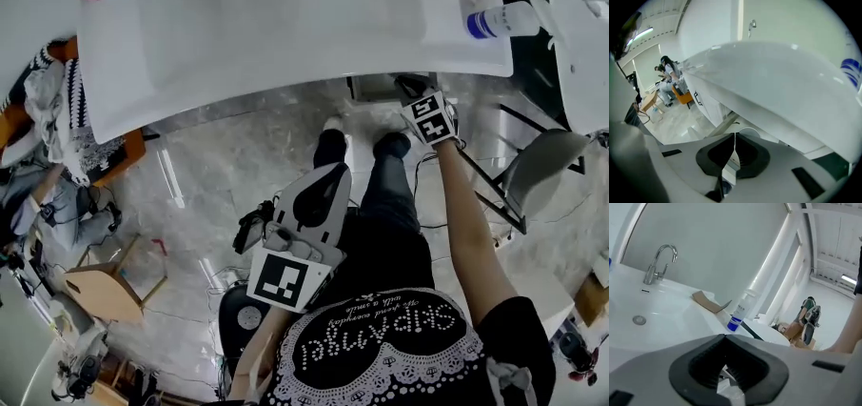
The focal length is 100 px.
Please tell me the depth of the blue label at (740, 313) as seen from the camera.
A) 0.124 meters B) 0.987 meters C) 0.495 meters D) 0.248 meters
C)
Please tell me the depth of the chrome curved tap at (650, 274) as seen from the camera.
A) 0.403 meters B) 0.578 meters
A)
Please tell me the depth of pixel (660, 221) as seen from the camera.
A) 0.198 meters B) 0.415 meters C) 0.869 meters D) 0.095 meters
B)
